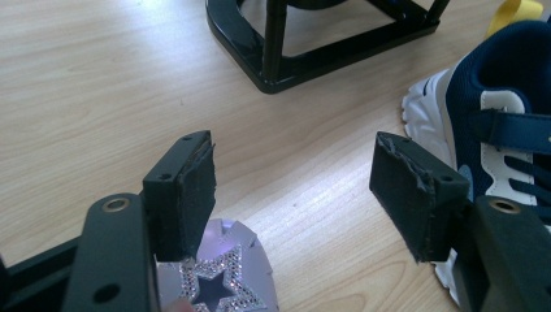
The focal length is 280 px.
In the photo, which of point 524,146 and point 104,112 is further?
point 104,112

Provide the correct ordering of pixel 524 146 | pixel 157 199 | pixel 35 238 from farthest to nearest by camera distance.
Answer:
pixel 35 238
pixel 524 146
pixel 157 199

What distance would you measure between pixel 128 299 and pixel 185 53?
0.289 meters

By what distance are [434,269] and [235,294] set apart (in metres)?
0.144

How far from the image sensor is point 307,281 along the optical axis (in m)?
0.182

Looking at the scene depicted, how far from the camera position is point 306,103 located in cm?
27.1

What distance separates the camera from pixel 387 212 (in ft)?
0.322

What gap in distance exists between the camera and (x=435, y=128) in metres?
0.228

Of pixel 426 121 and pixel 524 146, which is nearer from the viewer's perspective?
pixel 524 146

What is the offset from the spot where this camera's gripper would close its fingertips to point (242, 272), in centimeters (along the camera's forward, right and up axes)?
(2.8, -2.7, -5.2)

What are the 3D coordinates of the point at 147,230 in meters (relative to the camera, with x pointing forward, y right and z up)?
(0.064, -0.029, -0.017)

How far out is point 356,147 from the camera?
24.7cm

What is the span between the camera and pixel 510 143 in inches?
6.20

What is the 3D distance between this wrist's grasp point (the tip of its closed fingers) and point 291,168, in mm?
116

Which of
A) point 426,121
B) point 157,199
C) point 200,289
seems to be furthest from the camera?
point 426,121

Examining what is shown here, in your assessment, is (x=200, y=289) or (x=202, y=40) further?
(x=202, y=40)

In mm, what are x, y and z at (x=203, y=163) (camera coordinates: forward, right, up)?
(92, -23, -3)

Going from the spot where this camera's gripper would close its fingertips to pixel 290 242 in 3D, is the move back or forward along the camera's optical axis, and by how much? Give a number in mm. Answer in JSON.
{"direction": "forward", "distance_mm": 83}

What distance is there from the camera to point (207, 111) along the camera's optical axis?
254mm

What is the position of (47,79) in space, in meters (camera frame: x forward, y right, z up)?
(0.257, -0.209, 0.069)

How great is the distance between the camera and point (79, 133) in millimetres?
228

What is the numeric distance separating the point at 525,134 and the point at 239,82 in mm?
221

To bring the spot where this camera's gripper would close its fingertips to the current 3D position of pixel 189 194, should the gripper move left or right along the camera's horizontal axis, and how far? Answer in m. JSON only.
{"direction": "left", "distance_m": 0.035}

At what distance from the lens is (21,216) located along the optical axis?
0.188m

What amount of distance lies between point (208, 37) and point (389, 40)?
20.7cm

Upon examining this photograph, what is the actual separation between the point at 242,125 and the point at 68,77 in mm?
172

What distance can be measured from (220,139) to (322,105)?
0.341 ft
